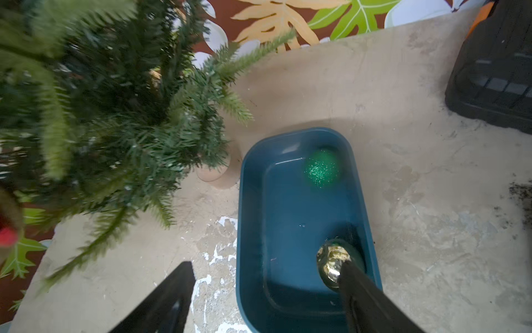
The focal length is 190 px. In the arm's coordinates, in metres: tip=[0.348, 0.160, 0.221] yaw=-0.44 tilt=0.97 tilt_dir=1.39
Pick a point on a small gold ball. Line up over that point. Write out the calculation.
Small gold ball: pixel (331, 261)
Going straight down, the gripper lands at: (315, 269)
Offset right in the picture ≈ 0.026 m
Offset up in the picture ≈ 0.009 m
Picture right, in the arm's axes = (cos(yaw), sin(yaw)) = (cos(-0.44), sin(-0.44)) = (0.905, -0.426)
Picture up, in the arm's axes = (-sin(yaw), cos(yaw)) = (0.426, 0.905)
Move = offset right × picture right + offset up × picture up = 0.026 × (0.905, -0.426) + 0.009 × (0.426, 0.905) = (0.027, -0.003) m
Goal = tip + move = (0.348, 0.160) + (0.027, -0.003) = (0.375, 0.157) m
Length of the move = √(0.027² + (-0.003)²) = 0.027 m
Already lined up (within 0.02 m)? 0.027 ≥ 0.02, so no
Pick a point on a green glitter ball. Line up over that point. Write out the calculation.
Green glitter ball: pixel (321, 168)
Going straight down, the gripper lands at: (315, 269)
Offset right in the picture ≈ 0.028 m
Offset up in the picture ≈ 0.124 m
Picture right, in the arm's axes = (cos(yaw), sin(yaw)) = (cos(-0.44), sin(-0.44)) = (0.905, -0.426)
Picture up, in the arm's axes = (-sin(yaw), cos(yaw)) = (0.426, 0.905)
Move = offset right × picture right + offset up × picture up = 0.028 × (0.905, -0.426) + 0.124 × (0.426, 0.905) = (0.078, 0.100) m
Goal = tip + move = (0.348, 0.160) + (0.078, 0.100) = (0.426, 0.260) m
Length of the move = √(0.078² + 0.100²) = 0.127 m
Already lined up (within 0.02 m)? 0.127 ≥ 0.02, so no
